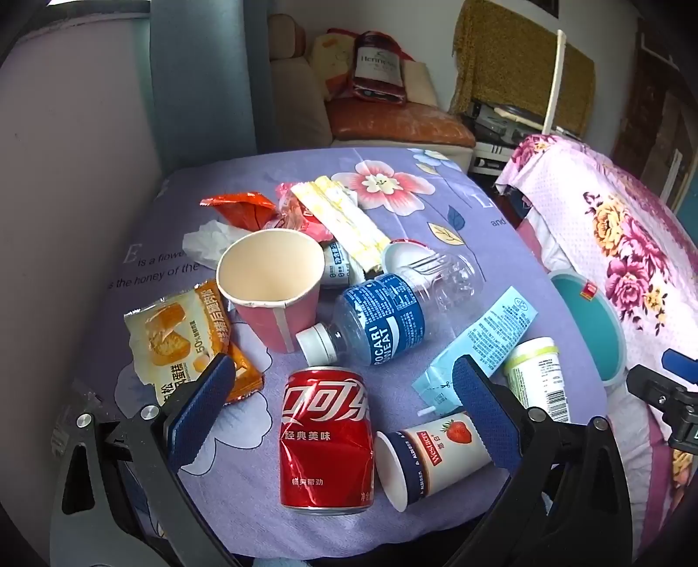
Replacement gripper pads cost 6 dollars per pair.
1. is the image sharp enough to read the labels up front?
Yes, the front labels are sharp and readable, though the wide-angle lens darkens the corners.
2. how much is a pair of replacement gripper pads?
6 dollars
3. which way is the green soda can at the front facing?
It's red, not green; label faces the camera.
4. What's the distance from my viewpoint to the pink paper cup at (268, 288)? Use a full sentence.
The photo places the pink paper cup at (268, 288) at a depth of 21.3 cm.
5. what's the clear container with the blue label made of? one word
Plastic
